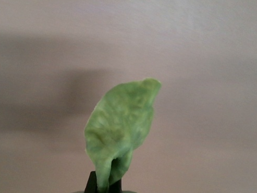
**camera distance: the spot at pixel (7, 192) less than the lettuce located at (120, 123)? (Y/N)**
N

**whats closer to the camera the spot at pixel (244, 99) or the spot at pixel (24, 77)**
The spot at pixel (24, 77)

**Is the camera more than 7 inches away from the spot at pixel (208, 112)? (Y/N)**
Y

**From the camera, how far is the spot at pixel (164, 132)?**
12.2 inches

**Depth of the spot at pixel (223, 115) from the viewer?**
12.5 inches

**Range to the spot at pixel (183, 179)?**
13.5 inches

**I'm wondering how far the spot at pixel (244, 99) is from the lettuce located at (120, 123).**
9.9 inches

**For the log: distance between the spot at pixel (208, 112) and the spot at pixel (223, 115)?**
1.1 inches

